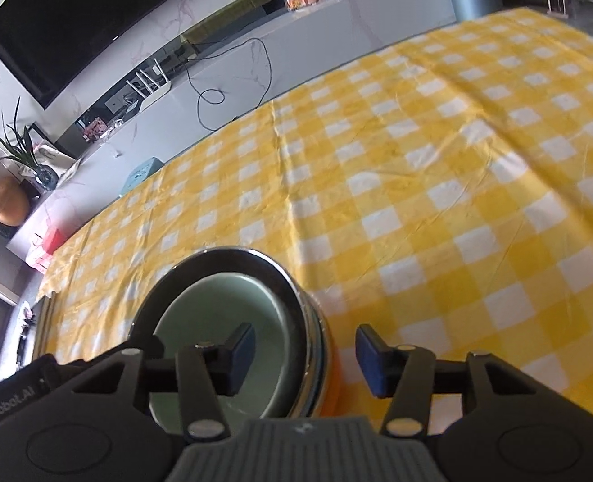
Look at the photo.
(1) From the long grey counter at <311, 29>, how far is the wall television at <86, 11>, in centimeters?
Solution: 111.1 centimeters
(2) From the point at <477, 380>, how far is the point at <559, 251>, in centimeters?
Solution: 19.3 centimeters
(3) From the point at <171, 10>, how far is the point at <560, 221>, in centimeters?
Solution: 178.1 centimeters
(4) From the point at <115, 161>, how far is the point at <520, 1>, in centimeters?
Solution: 232.3 centimeters
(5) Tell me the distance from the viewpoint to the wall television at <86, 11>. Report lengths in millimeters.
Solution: 1107 millimeters
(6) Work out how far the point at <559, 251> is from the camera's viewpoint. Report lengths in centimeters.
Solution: 19.1 centimeters
